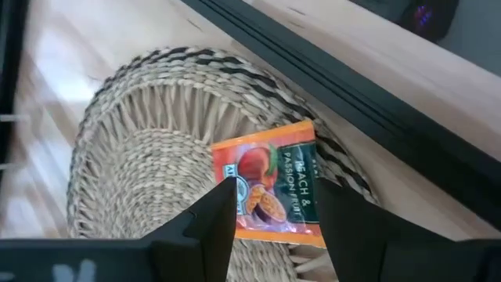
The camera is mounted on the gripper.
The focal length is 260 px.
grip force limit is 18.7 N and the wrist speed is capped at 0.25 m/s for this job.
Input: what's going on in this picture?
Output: a dark gripper is over a small peach & passionfruit packet lying on a round woven mat on a pale wooden surface.
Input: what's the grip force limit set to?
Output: 18.7 N
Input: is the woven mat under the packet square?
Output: no, it's round
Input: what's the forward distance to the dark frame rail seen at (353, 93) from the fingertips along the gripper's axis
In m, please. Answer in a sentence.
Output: In the pointing direction, the distance still to close between the jaws and the dark frame rail seen at (353, 93) is 0.02 m.
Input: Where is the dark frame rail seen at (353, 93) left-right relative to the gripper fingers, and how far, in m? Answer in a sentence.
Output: To line the gripper up with the dark frame rail seen at (353, 93), it needs to move 0.04 m to the right.
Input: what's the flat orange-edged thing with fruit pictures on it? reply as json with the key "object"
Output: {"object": "peach & passionfruit packet"}
